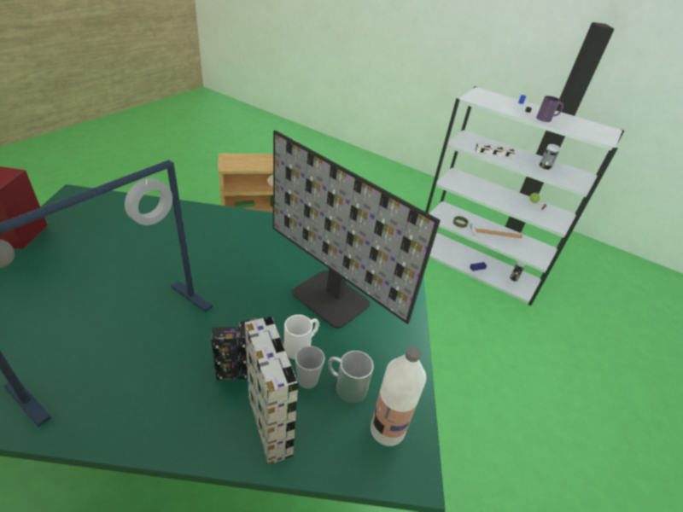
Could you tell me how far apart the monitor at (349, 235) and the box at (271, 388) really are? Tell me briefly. Close to 0.53 m.
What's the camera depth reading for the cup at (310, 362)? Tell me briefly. About 1.18 m.
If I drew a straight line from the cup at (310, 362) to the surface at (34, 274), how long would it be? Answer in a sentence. They're about 0.93 m apart.
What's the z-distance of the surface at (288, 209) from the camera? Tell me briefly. Depth: 1.37 m.
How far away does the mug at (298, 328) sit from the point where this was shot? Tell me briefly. Roughly 1.26 m from the viewpoint.
